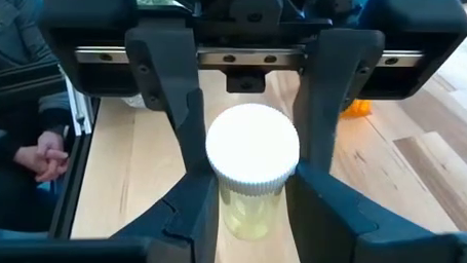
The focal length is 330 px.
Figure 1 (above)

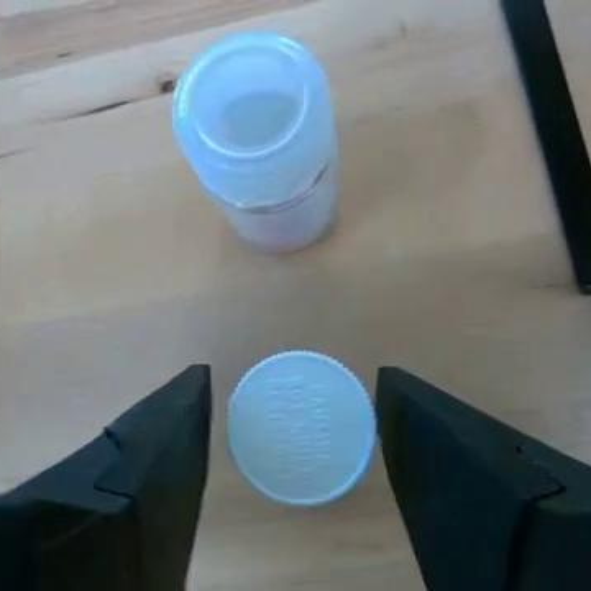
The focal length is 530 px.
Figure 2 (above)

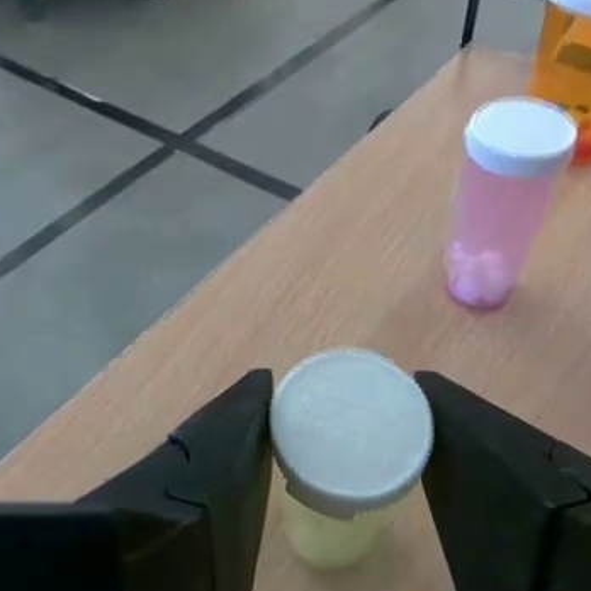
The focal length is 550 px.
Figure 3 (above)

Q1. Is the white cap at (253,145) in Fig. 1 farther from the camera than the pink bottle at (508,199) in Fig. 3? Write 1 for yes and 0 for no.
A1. 0

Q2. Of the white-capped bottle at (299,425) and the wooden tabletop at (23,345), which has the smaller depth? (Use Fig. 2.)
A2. white-capped bottle

